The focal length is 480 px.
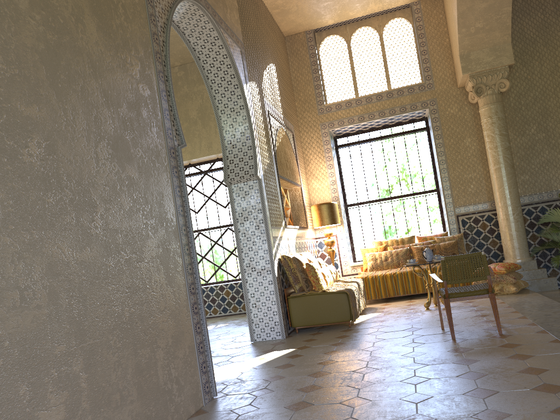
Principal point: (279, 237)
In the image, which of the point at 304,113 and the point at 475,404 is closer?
the point at 475,404

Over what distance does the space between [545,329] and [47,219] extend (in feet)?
21.3

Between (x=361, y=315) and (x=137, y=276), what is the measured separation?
23.0 ft

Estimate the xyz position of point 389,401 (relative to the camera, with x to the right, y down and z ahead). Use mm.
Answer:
(1085, 1623, 4790)

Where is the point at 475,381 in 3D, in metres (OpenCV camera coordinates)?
(2.02, 1.49, 5.01)

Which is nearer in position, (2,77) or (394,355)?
(2,77)

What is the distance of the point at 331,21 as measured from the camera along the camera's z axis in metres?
13.8

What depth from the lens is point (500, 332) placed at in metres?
6.92

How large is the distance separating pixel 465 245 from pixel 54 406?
11774 mm

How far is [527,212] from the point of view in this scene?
12.7m

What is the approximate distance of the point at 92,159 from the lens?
428cm

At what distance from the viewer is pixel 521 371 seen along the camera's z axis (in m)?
5.09

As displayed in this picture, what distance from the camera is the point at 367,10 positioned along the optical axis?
44.4ft

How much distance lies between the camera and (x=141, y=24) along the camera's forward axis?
5.60 meters

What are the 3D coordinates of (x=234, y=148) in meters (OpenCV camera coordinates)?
(-0.89, -1.73, 9.46)

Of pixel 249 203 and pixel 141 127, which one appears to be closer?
pixel 141 127

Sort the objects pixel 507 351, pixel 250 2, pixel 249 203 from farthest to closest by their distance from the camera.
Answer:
pixel 250 2, pixel 249 203, pixel 507 351

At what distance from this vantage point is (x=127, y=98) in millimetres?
5028

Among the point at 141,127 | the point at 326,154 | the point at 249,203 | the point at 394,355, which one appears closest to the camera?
the point at 141,127

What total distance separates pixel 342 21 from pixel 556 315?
397 inches

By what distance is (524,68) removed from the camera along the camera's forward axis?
1273 centimetres

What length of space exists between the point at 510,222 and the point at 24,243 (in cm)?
1140

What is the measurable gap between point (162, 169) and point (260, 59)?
6.38 meters
